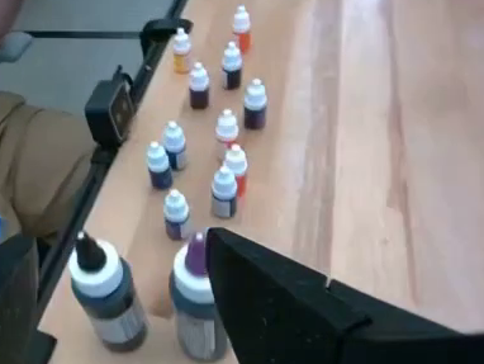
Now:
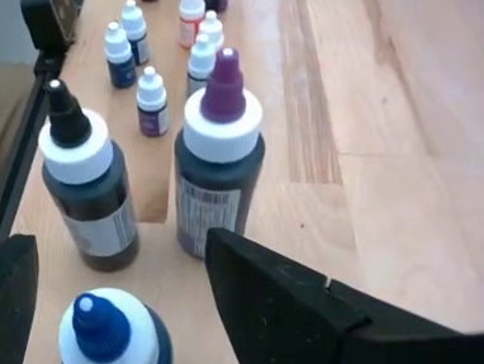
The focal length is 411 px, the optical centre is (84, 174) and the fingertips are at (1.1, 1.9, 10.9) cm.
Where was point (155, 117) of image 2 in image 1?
[177, 226]
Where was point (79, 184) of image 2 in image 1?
[94, 297]
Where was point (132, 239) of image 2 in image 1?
[138, 331]
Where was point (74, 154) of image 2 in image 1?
[92, 278]
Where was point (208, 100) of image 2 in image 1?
[188, 259]
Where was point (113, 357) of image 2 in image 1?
out of view
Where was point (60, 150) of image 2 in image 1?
[83, 274]
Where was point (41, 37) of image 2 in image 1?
[99, 133]
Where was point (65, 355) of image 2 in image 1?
out of view
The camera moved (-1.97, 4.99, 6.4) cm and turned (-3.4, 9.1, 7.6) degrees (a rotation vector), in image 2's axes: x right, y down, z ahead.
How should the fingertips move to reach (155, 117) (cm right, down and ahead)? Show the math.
In image 1: (177, 226)
Lens distortion: small
Corrected for the turn = (177, 226) rotated by (3.4, -9.1, -7.6) degrees = (114, 192)
Parallax in y = 192 − 117 = 75 px
Pixels from centre = 192 − 174 = 18 px
Depth = (focal length × move down − pixels from centre × move ahead) ÷ parallax = (411 × 4.99 − 18 × 6.4) ÷ 75 = (2050.89 − 115.2) ÷ 75 = 1935.69 ÷ 75 = 25.8 cm
Right of the camera = (x − centre x) × depth ÷ focal length = (155 − 84) × 25.8 ÷ 411 = 4.5 cm
Down from the camera = (y − centre y) × depth ÷ focal length = (117 − 174) × 25.8 ÷ 411 = -3.6 cm
Offset = (right, down, depth) − fingertips = (4.5, -3.6, 25.8) − (1.1, 1.9, 10.9) = (3.4, -5.5, 14.9) cm
Between the fingers? no
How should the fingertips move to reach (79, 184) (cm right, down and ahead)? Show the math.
In image 1: (94, 297)
Lens distortion: small
Corrected for the turn = (94, 297) rotated by (3.4, -9.1, -7.6) degrees = (43, 273)
Parallax in y = 273 − 184 = 89 px
Pixels from centre = 273 − 174 = 99 px
Depth = (focal length × move down − pixels from centre × move ahead) ÷ parallax = (411 × 4.99 − 99 × 6.4) ÷ 89 = (2050.89 − 633.6) ÷ 89 = 1417.29 ÷ 89 = 15.9 cm
Right of the camera = (x − centre x) × depth ÷ focal length = (79 − 84) × 15.9 ÷ 411 = -0.2 cm
Down from the camera = (y − centre y) × depth ÷ focal length = (184 − 174) × 15.9 ÷ 411 = 0.4 cm
Offset = (right, down, depth) − fingertips = (-0.2, 0.4, 15.9) − (1.1, 1.9, 10.9) = (-1.3, -1.5, 5.0) cm
Between the fingers? no
